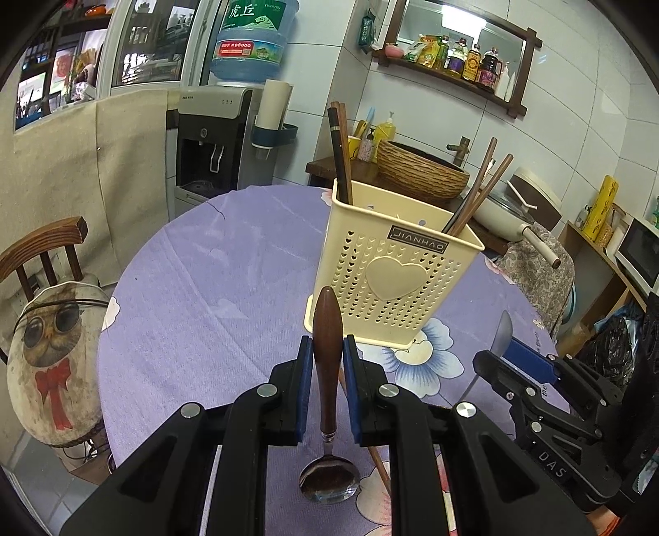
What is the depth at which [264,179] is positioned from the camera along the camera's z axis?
942 mm

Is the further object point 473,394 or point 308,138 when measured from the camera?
point 308,138

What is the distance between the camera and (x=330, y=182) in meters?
0.885

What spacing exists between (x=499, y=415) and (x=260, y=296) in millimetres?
334

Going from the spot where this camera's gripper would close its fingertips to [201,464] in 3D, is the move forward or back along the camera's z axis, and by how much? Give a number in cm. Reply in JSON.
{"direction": "back", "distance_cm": 8.2}

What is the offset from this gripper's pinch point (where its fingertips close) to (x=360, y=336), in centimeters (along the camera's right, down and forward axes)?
(3.6, 3.2, 14.9)

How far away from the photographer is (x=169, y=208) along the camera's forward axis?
2.915 feet

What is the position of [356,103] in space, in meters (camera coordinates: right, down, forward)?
(0.130, -0.834, 1.003)

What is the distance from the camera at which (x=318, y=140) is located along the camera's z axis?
86.2 cm

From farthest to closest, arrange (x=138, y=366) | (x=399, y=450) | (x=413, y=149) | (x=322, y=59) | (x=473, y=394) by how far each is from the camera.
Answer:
(x=413, y=149)
(x=322, y=59)
(x=473, y=394)
(x=138, y=366)
(x=399, y=450)

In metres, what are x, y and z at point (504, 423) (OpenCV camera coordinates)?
(0.212, 0.177, 0.212)

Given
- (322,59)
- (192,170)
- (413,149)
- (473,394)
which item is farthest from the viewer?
(413,149)

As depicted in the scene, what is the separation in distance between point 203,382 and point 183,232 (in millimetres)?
257

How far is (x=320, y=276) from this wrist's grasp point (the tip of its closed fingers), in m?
0.106

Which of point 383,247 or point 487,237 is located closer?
point 383,247

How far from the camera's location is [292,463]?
16.2 centimetres

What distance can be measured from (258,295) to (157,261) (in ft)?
0.524

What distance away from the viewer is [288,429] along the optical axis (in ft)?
0.201

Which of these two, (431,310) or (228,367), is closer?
(228,367)

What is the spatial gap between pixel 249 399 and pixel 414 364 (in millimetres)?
245

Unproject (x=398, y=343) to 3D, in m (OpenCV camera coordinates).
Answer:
(0.082, 0.078, 0.285)

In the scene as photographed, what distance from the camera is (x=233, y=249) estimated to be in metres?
0.352

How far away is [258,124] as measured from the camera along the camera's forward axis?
0.676 meters

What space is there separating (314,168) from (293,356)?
779 millimetres

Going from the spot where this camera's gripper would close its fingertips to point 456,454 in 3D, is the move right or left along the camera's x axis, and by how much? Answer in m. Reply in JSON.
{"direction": "right", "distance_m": 0.036}

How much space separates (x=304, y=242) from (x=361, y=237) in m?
0.224

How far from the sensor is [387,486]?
0.156 m
